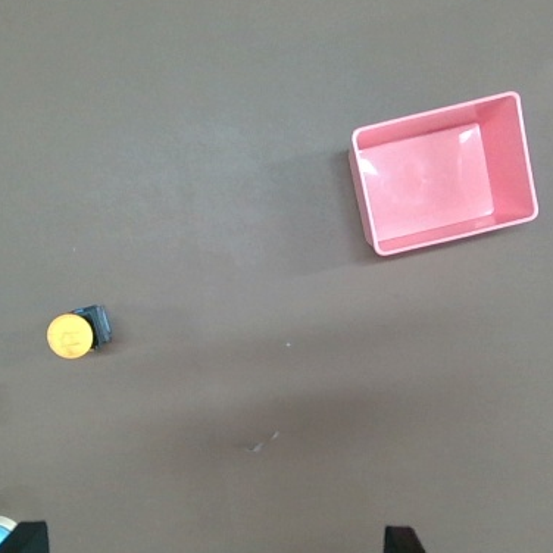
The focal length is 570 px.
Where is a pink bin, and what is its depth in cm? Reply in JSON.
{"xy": [443, 175], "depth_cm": 54.6}
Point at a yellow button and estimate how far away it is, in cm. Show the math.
Location: (71, 331)
Endpoints: (47, 336), (93, 336)
Size in the image = 93 − 47 = 46 px
True size ≈ 3.9 cm
Depth = focal length × true size / size in the image = 570 × 3.9 / 46 = 48.3 cm
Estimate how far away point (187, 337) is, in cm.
56.8
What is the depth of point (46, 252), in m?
0.55
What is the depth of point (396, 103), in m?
0.54
